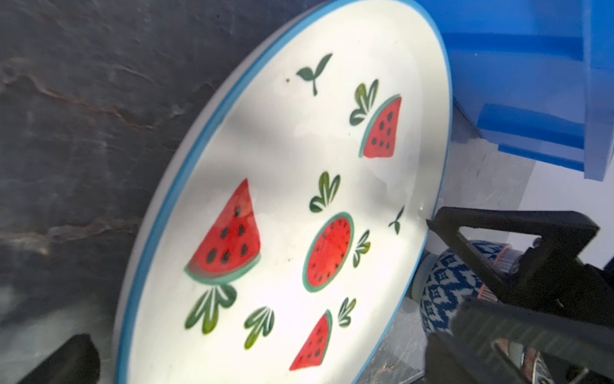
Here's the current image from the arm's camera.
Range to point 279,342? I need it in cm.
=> approx. 16.9 cm
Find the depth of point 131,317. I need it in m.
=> approx. 0.081 m
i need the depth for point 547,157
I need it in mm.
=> approx. 355 mm
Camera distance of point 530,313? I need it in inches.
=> approx. 5.8 in
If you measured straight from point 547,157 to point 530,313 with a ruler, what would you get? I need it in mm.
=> approx. 261 mm
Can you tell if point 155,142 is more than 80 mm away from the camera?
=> yes
